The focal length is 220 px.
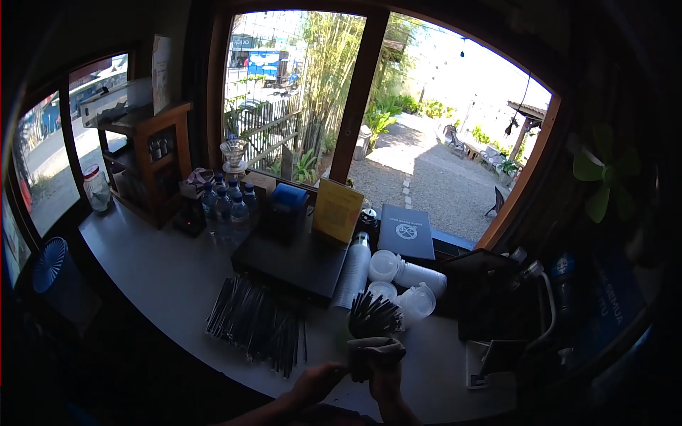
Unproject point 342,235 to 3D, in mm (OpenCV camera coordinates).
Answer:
(13, 99, 762)

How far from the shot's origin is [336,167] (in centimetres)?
88.1

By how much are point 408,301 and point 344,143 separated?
0.602m

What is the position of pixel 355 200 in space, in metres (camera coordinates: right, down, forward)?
(0.050, -0.022, 0.672)

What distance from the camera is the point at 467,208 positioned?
12.448 ft

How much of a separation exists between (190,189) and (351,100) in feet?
2.276

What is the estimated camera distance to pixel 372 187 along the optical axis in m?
3.529

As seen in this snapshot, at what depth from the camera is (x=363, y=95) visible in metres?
0.700

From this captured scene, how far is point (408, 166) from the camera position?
4793mm

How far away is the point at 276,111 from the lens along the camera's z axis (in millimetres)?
2973

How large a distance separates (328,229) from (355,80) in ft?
1.766

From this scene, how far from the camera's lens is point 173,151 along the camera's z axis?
690 millimetres

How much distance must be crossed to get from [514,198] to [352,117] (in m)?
0.753

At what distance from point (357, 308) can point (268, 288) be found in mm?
288

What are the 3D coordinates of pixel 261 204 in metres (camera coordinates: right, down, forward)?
(-0.271, -0.008, 0.737)

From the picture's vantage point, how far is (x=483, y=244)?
85.2 cm

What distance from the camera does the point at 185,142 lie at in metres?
0.728
